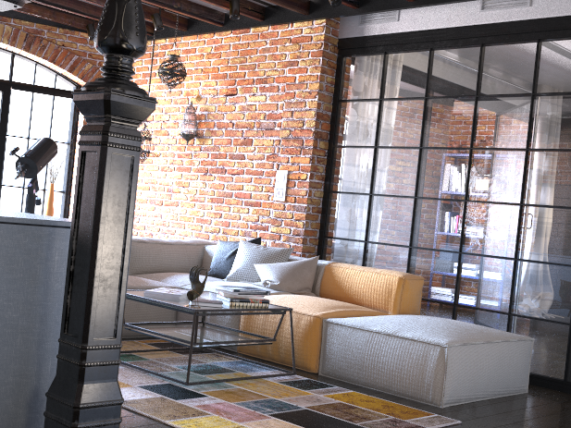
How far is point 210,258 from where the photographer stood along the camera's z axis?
686 cm

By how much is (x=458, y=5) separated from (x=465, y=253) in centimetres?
182

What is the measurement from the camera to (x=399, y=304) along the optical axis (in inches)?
220

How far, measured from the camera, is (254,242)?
648cm

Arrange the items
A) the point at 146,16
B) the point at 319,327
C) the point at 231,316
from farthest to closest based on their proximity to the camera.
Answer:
the point at 146,16 → the point at 231,316 → the point at 319,327

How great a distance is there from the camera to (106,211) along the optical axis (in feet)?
8.38

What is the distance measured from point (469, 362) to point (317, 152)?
2634 mm

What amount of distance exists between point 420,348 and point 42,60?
554 centimetres

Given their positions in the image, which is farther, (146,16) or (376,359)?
(146,16)

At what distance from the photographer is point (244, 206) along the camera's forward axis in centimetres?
715

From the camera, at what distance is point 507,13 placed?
5.76 m

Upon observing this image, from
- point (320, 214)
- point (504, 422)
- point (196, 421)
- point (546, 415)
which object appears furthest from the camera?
point (320, 214)

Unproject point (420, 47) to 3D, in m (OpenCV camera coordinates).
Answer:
(1.02, -1.26, 6.25)

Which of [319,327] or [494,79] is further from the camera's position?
[494,79]

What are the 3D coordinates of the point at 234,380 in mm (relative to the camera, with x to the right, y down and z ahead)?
(-276, 904, 4435)

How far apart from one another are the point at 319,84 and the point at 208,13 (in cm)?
136

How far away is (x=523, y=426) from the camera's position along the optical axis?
164 inches

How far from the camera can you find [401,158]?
6311 millimetres

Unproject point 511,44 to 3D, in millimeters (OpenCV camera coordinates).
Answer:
(1569, -1176, 5757)

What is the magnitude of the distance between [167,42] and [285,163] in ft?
6.84

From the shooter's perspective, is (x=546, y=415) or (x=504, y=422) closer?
(x=504, y=422)

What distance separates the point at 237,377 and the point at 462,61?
2.92 m

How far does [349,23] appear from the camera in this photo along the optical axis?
6.72 meters
